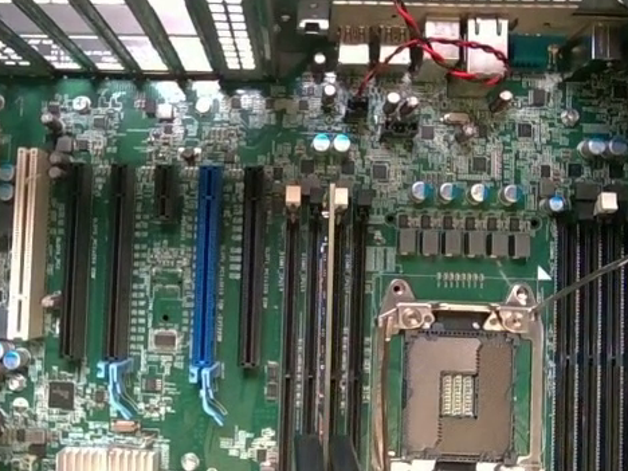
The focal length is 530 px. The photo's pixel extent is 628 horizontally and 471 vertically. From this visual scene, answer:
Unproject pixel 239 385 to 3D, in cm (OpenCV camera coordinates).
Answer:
(-3.4, 6.9, 23.9)

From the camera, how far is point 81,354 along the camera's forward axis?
9.27 inches

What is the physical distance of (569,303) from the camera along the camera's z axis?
0.796 feet

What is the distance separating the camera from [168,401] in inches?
9.35

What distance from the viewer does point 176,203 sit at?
0.244 metres

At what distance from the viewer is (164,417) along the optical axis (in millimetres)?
237

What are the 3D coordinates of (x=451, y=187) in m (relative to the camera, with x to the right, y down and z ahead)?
(0.061, -0.022, 0.242)

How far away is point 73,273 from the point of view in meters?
0.232

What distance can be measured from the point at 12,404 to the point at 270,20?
20.6 centimetres

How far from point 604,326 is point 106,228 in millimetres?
233

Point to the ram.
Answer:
(330,328)

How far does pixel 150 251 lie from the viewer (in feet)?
0.798

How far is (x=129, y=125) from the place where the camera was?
24.8cm

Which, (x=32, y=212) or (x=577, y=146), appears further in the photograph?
(x=577, y=146)

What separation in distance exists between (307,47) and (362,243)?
0.094 meters

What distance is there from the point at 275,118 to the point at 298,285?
79 mm
